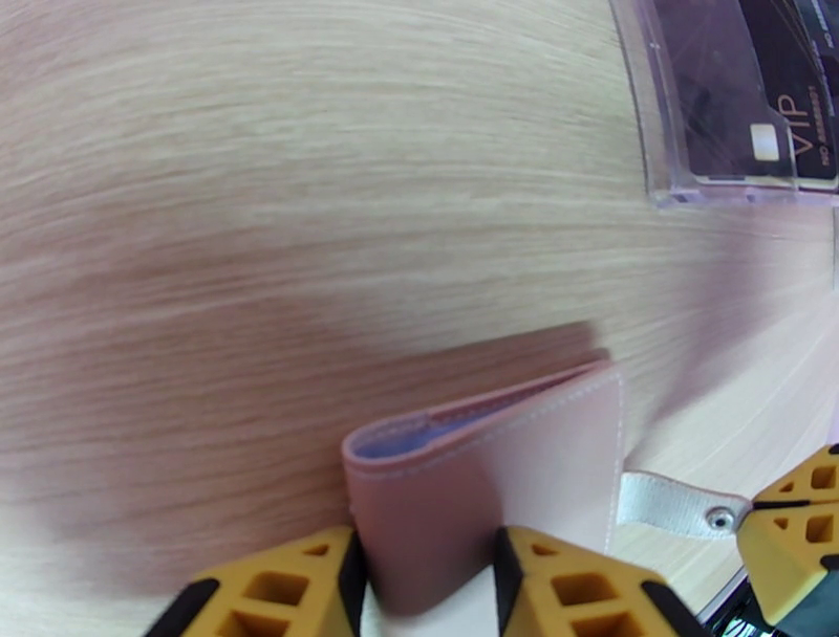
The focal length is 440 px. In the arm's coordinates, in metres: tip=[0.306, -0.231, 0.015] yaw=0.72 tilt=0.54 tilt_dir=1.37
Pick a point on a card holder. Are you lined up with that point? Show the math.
Card holder: at (502, 460)
Where the gripper would land: (432, 543)
Offset right in the picture ≈ 0.012 m
Offset up in the picture ≈ 0.021 m
Picture right, in the arm's axes = (cos(yaw), sin(yaw)) = (cos(0.72), sin(0.72)) = (0.752, 0.659)
Picture up, in the arm's axes = (-sin(yaw), cos(yaw)) = (-0.659, 0.752)
Move = offset right × picture right + offset up × picture up = 0.012 × (0.752, 0.659) + 0.021 × (-0.659, 0.752) = (-0.005, 0.024) m
New position = tip + move = (0.306, -0.231) + (-0.005, 0.024) = (0.301, -0.207) m
Length of the move = √((-0.005)² + 0.024²) = 0.025 m
Lined up (within 0.02 m)? 0.025 ≥ 0.02, so no
